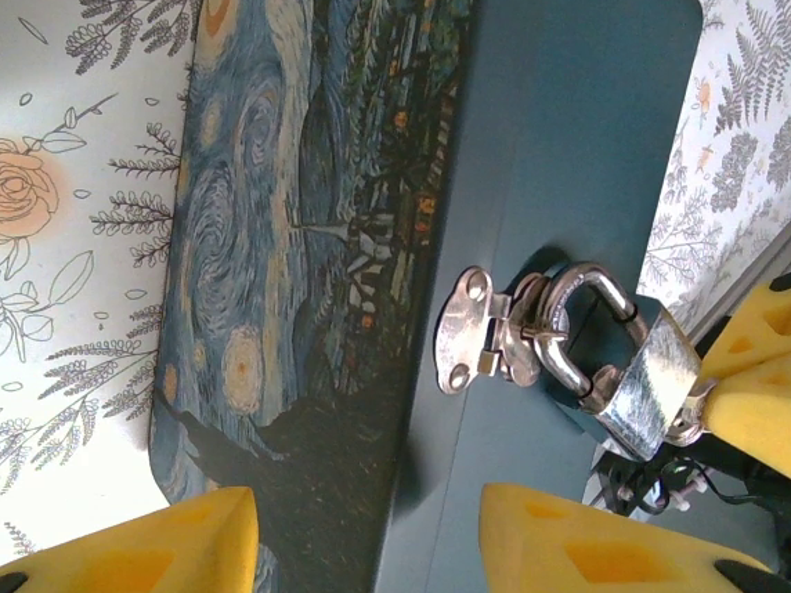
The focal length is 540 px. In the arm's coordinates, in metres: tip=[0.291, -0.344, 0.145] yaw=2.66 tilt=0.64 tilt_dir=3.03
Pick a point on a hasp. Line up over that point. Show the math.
Hasp: at (473, 332)
Going straight down, the gripper lands at: (338, 484)
Offset right in the picture ≈ 0.021 m
Offset up in the picture ≈ 0.029 m
Picture right, in the arm's axes = (cos(yaw), sin(yaw)) = (cos(2.66), sin(2.66)) = (-0.886, 0.463)
Picture up, in the arm's axes = (-sin(yaw), cos(yaw)) = (-0.463, -0.886)
Move = offset right × picture right + offset up × picture up = 0.021 × (-0.886, 0.463) + 0.029 × (-0.463, -0.886) = (-0.032, -0.016) m
Goal = tip + move = (0.291, -0.344) + (-0.032, -0.016) = (0.259, -0.360) m
Length of the move = √((-0.032)² + (-0.016)²) = 0.036 m
Lined up before the move (within 0.02 m)? 0.036 ≥ 0.02, so no
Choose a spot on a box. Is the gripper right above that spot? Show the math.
Box: at (328, 256)
Going straight down, the gripper lands at: (338, 484)
Offset right in the picture ≈ 0.008 m
Offset up in the picture ≈ 0.040 m
Picture right, in the arm's axes = (cos(yaw), sin(yaw)) = (cos(2.66), sin(2.66)) = (-0.886, 0.463)
Picture up, in the arm's axes = (-sin(yaw), cos(yaw)) = (-0.463, -0.886)
Move = offset right × picture right + offset up × picture up = 0.008 × (-0.886, 0.463) + 0.040 × (-0.463, -0.886) = (-0.026, -0.032) m
Goal = tip + move = (0.291, -0.344) + (-0.026, -0.032) = (0.265, -0.376) m
Length of the move = √((-0.026)² + (-0.032)²) = 0.041 m
Lined up (within 0.02 m)? 0.041 ≥ 0.02, so no
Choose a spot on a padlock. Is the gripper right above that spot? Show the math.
Padlock: at (646, 373)
Going straight down, the gripper lands at: (338, 484)
Offset right in the picture ≈ 0.062 m
Offset up in the picture ≈ 0.015 m
Picture right, in the arm's axes = (cos(yaw), sin(yaw)) = (cos(2.66), sin(2.66)) = (-0.886, 0.463)
Picture up, in the arm's axes = (-sin(yaw), cos(yaw)) = (-0.463, -0.886)
Move = offset right × picture right + offset up × picture up = 0.062 × (-0.886, 0.463) + 0.015 × (-0.463, -0.886) = (-0.062, 0.015) m
Goal = tip + move = (0.291, -0.344) + (-0.062, 0.015) = (0.229, -0.329) m
Length of the move = √((-0.062)² + 0.015²) = 0.064 m
Lined up (within 0.02 m)? 0.064 ≥ 0.02, so no
